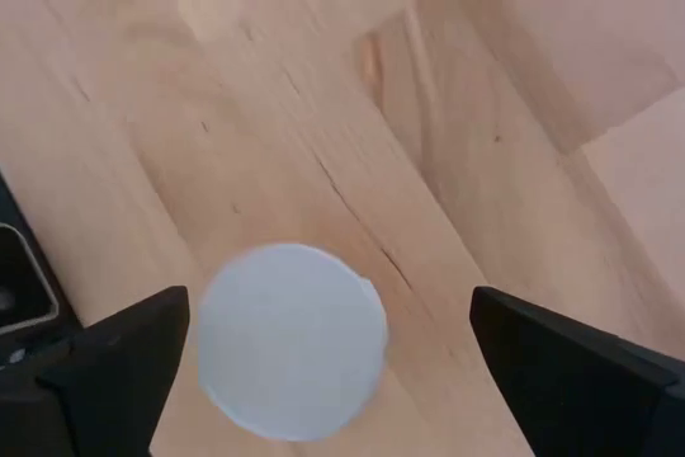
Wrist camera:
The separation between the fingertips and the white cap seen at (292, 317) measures 19 millimetres.
